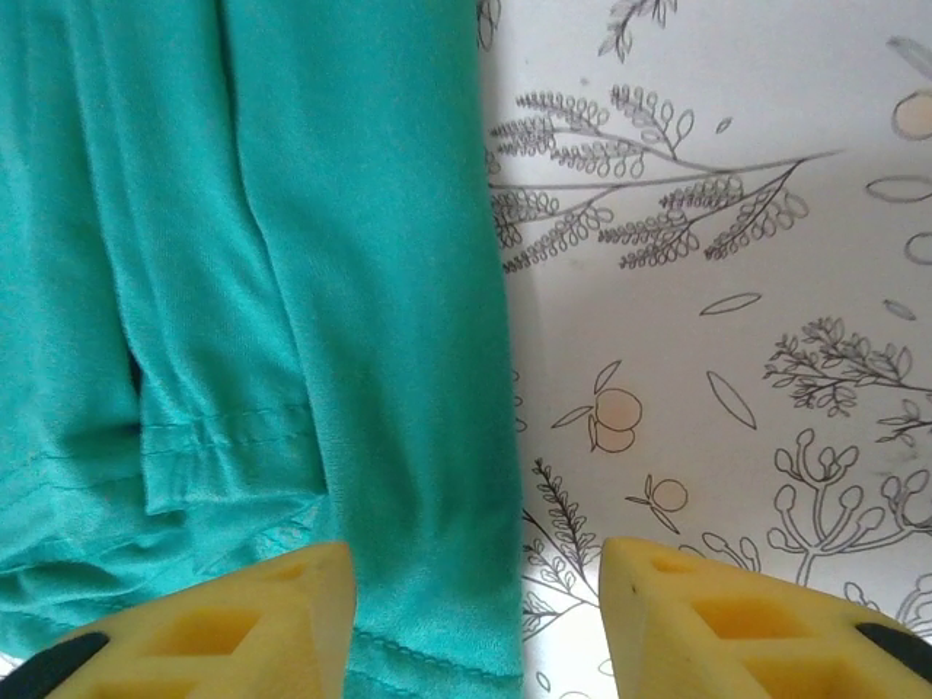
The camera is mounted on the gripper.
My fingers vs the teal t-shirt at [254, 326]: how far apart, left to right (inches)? Around 1.9 inches left.
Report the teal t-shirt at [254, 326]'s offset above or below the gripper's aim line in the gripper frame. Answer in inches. It's 0.9 inches up.
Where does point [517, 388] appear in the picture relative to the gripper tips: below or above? Point [517, 388] appears above the gripper tips in the picture.
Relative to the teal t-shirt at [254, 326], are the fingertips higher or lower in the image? The fingertips are lower in the image.
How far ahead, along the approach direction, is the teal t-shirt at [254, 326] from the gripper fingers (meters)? About 0.046 meters along the axis.
